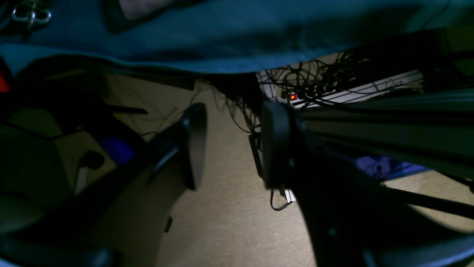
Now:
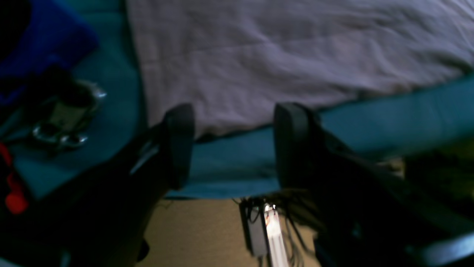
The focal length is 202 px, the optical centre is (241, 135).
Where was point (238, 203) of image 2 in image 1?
[248, 134]
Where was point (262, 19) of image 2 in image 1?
out of view
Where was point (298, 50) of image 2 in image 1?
out of view
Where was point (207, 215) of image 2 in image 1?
[219, 148]
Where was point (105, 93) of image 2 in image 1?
out of view
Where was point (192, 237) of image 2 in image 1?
[207, 167]
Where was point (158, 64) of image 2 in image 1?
out of view
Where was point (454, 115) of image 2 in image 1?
out of view
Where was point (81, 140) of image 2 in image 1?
[49, 15]
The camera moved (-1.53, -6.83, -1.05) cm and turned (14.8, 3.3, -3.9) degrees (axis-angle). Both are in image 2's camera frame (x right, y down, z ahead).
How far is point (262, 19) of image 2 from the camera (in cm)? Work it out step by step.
In image 1: out of view, so can't triangulate
Estimated depth ≈ 21.5 cm
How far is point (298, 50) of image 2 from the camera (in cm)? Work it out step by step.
In image 1: out of view, so can't triangulate
Estimated depth ≈ 21.3 cm
